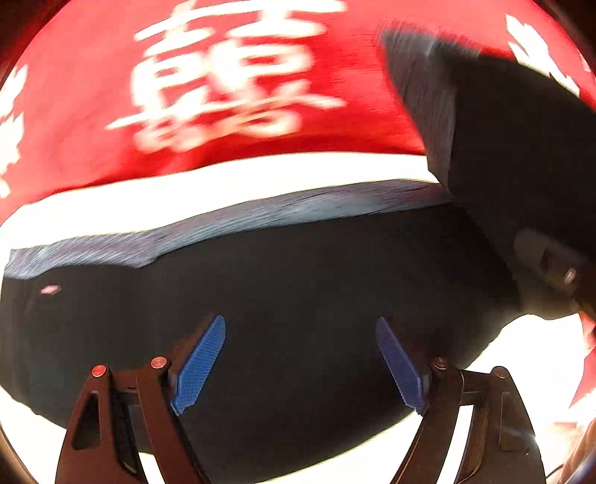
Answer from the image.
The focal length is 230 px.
Depth of the spot at (361, 408) from the viewer? No need to be exact.
about 115mm
Tell me: the spot at (396, 327) or the spot at (348, 253), which is nearer the camera?
the spot at (396, 327)
The spot at (182, 351) vs the spot at (295, 242): is the first one nearer the camera? Write 1 for yes and 0 for no.
1
Let me know the depth of the spot at (325, 445). No need to be exact.
about 105mm
Estimate the camera's range to the spot at (310, 351). No need to be exact.
about 128mm
